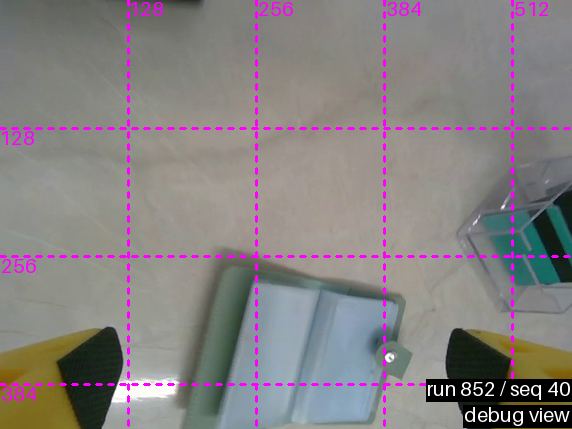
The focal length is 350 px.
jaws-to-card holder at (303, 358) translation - Right by 1.5 cm, then down by 12.1 cm, then forward by 10.4 cm.
